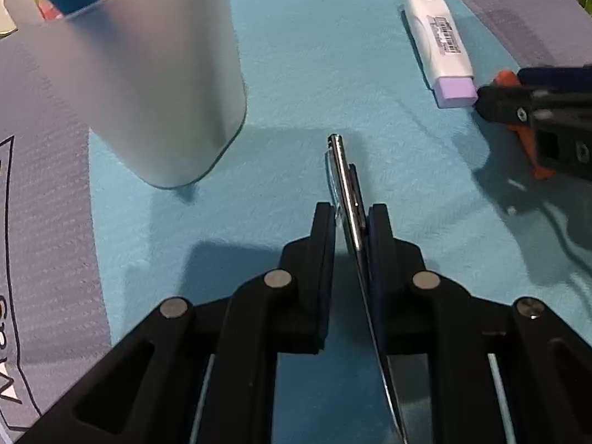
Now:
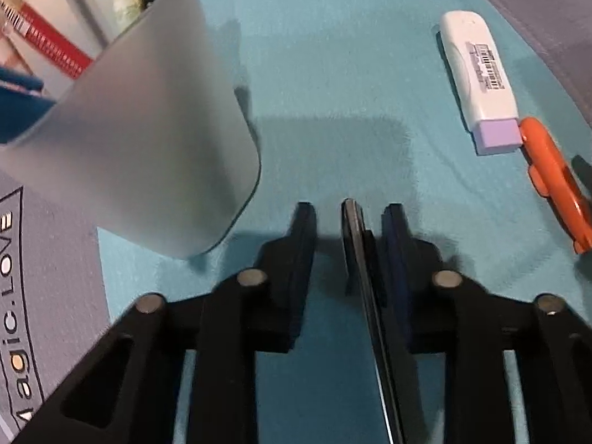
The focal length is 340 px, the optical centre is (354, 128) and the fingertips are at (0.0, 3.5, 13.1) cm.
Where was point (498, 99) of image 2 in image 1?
[456, 60]
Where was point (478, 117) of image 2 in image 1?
[438, 74]
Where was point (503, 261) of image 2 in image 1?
[458, 197]
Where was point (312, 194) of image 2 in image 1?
[291, 132]
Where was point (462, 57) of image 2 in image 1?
[423, 27]
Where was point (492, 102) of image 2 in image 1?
[450, 62]
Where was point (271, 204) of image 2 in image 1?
[254, 141]
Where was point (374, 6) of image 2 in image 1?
out of view
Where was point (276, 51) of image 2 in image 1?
[261, 19]
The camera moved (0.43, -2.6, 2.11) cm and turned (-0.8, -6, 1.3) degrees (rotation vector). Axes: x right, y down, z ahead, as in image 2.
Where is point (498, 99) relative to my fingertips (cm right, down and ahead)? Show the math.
In image 1: (456, 60)
Lens distortion: small
Without the rotation = (456, 60) rotated by (0.8, 6, -1.3) degrees = (495, 50)
Disparity in y = 50 − 99 = -49 px
Pixels from centre = 50 − 128 = -78 px
Depth = (focal length × move down − pixels from centre × move ahead) / disparity = (340 × (-2.6) − (-78) × 2.11) / (-49) = (-884 − (-164.58)) / (-49) = -719.42 / (-49) = 14.7 cm
Right of the camera ≈ 6.7 cm
Down from the camera ≈ -1.3 cm
Offset = (right, down, depth) − fingertips = (6.7, -1.3, 14.7) − (0.0, 3.5, 13.1) = (6.7, -4.8, 1.6) cm
If I closed now, would that point be between the fingertips? no
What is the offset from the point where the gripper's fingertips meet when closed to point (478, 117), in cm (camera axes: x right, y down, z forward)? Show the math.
In image 1: (438, 74)
Lens distortion: small
Without the rotation = (438, 74) rotated by (0.8, 6, -1.3) degrees = (476, 65)
Disparity in y = 65 − 117 = -52 px
Pixels from centre = 65 − 128 = -63 px
Depth = (focal length × move down − pixels from centre × move ahead) / disparity = (340 × (-2.6) − (-63) × 2.11) / (-52) = (-884 − (-132.93)) / (-52) = -751.07 / (-52) = 14.4 cm
Right of the camera ≈ 5.5 cm
Down from the camera ≈ -0.5 cm
Offset = (right, down, depth) − fingertips = (5.5, -0.5, 14.4) − (0.0, 3.5, 13.1) = (5.5, -4.0, 1.3) cm
If I closed now, would that point be between the fingertips? no
